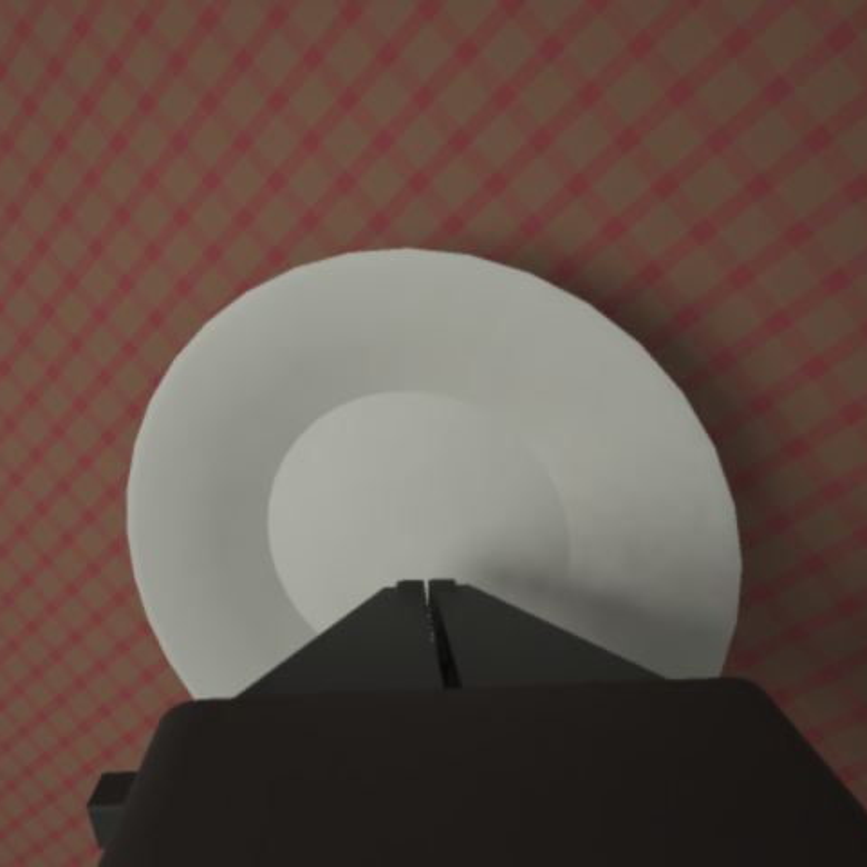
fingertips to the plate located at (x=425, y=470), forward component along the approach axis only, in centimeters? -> 1.9 centimeters
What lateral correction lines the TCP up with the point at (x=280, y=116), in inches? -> 1.3 inches left
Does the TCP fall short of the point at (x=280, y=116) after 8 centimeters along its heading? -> no
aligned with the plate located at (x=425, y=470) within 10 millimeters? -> no
